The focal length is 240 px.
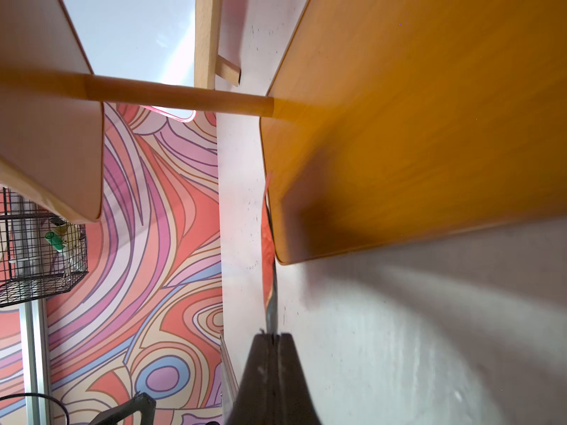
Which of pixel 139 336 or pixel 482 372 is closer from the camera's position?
pixel 482 372

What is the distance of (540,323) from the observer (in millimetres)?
61

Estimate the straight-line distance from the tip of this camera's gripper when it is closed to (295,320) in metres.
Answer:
0.104

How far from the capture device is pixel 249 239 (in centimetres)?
31.8

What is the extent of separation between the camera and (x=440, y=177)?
73 mm

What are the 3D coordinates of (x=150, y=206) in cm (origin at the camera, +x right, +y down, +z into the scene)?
(-31.4, -1.3, 55.5)

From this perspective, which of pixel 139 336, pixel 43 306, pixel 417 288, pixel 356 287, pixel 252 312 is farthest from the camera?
pixel 139 336

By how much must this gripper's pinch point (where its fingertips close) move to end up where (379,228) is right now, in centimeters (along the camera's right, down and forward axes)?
(4.0, -4.4, 0.2)

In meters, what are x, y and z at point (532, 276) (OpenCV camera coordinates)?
(0.064, 0.015, 0.062)

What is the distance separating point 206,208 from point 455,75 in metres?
0.586

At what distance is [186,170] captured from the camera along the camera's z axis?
58.1 cm

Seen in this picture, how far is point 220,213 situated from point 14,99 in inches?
18.49

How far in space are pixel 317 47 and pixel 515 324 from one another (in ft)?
0.452

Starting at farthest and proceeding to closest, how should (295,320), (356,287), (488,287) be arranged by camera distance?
1. (295,320)
2. (356,287)
3. (488,287)

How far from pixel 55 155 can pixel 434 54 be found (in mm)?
153

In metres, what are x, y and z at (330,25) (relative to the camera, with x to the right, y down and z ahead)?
(0.023, -0.087, 0.119)

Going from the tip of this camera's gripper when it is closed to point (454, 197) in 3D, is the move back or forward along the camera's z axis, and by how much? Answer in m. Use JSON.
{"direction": "back", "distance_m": 0.026}

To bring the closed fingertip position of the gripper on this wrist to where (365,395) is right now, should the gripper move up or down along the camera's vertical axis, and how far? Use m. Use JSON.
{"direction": "down", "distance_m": 0.036}

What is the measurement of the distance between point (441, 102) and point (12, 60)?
5.66 inches

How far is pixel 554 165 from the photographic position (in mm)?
51

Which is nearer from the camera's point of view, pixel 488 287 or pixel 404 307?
pixel 488 287

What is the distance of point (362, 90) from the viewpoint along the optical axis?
10.1 cm

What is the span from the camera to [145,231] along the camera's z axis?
553 millimetres

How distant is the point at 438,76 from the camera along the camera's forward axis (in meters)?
0.072

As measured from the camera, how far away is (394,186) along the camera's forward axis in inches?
3.49

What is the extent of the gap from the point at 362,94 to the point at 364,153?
23 mm
